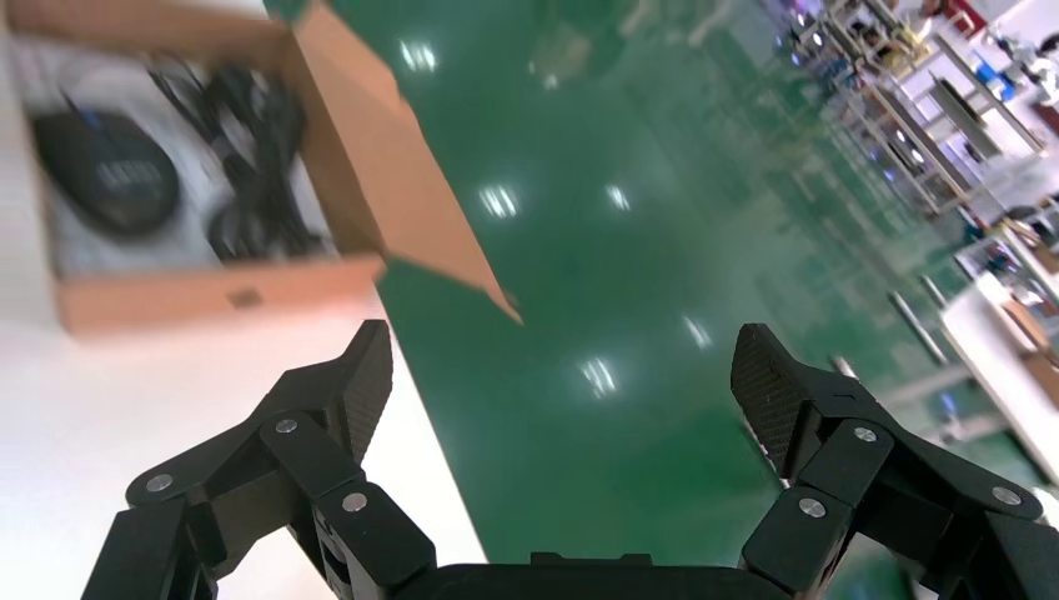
How much does the black mouse near [108, 165] measure along its longest side?
Answer: Looks like 3.9 in.
how wide would u say the black mouse near [108, 165] is
Answer: I'd say 2.5 in.
Find the depth of the black mouse near [108, 165].
Answer: 13.9 in.
